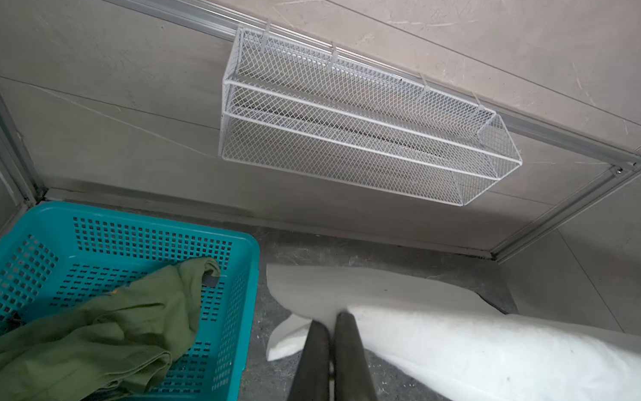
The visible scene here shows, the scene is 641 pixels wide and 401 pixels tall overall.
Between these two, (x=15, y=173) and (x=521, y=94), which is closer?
(x=521, y=94)

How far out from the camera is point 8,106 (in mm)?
479

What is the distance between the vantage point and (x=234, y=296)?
559 mm

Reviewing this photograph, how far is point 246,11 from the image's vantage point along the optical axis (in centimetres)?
37.4

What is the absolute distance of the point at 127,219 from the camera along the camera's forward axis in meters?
0.506

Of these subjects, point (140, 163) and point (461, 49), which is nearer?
point (461, 49)

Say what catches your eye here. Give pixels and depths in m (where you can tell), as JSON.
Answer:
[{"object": "white wire mesh shelf", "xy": [363, 122]}, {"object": "teal plastic basket", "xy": [234, 282], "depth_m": 0.583}]

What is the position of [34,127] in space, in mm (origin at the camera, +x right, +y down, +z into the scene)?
(-493, -120, 511)

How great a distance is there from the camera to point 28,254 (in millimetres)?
471

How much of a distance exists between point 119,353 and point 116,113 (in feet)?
1.142

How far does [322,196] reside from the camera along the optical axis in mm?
683

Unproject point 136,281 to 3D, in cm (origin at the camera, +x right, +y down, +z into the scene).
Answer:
(-31.4, 12.7, 52.2)

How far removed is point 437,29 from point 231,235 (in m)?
0.470

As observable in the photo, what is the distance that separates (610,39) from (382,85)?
14.30 inches

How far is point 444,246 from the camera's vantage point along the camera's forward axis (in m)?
0.856

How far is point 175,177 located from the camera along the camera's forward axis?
24.14 inches

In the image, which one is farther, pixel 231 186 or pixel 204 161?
pixel 231 186

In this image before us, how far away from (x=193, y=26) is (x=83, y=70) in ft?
0.648
